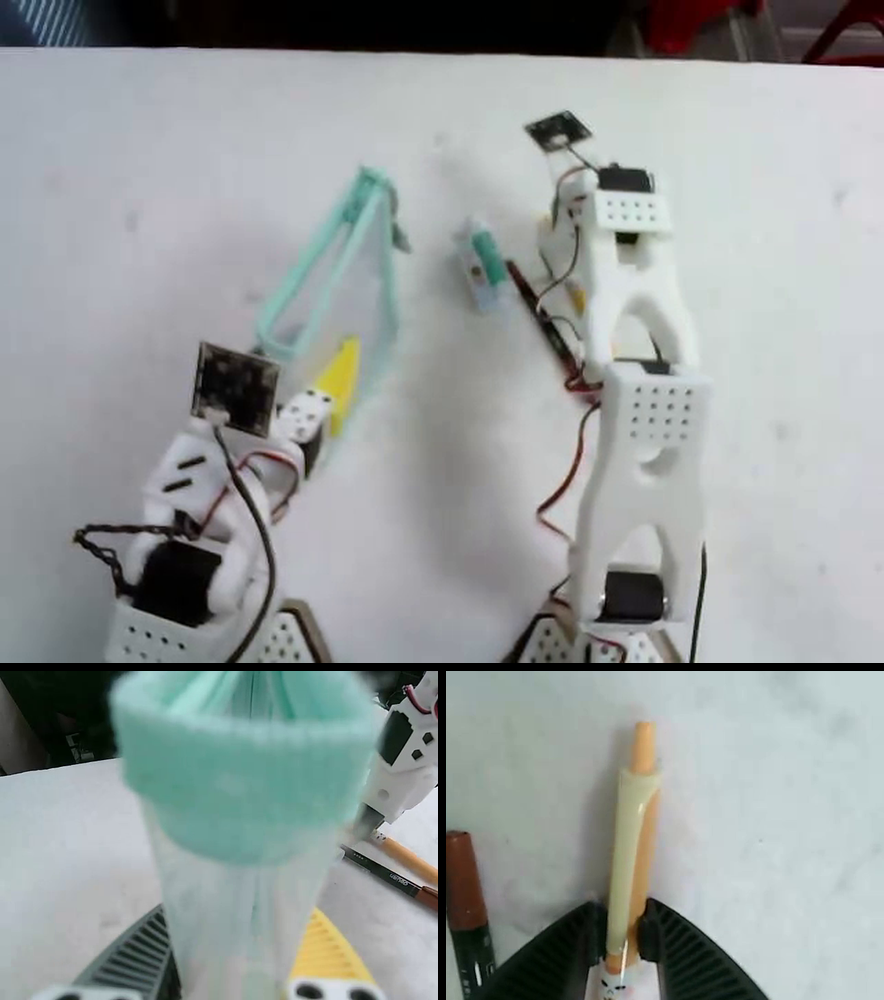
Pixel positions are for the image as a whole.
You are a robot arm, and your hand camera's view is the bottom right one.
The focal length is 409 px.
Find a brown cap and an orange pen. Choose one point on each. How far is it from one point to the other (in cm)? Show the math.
Brown cap: pixel (463, 901), depth ≈ 11.9 cm
Orange pen: pixel (628, 826), depth ≈ 12.0 cm
Difference in the image plane ≈ 5.3 cm
Depth difference = 12.0 − 11.9 = 0.1 cm
Total distance = √(difference in the image plane² + depth difference²) = √(5.3² + 0.1²) = 5.3 cm
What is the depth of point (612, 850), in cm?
13.1
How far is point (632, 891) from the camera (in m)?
0.129
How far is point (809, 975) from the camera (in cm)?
15.0
